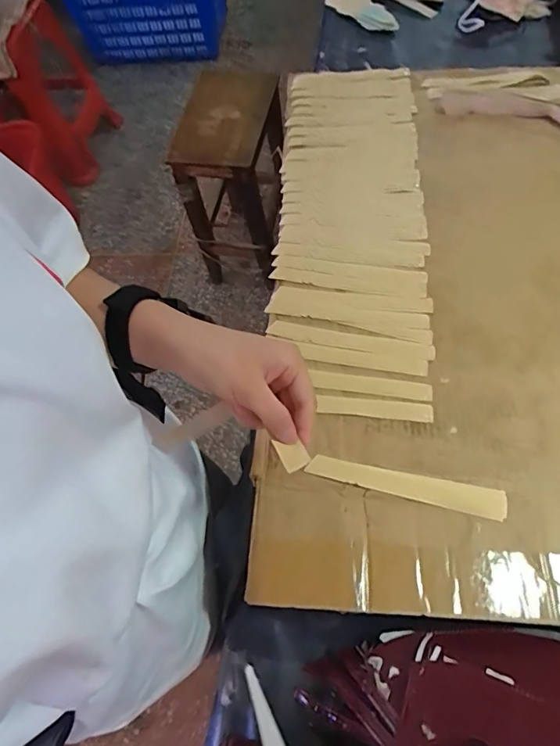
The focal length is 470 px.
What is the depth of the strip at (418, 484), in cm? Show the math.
Edge pixels: (305, 466), (508, 507)
Real span ~ 19.1 cm
Apparent span = sqrt((508 - 305)**2 + (507 - 466)**2) = 207 px
Distance from the camera = focal length * real span / apparent span = 470 * 19.1 / 207 = 43.4 cm
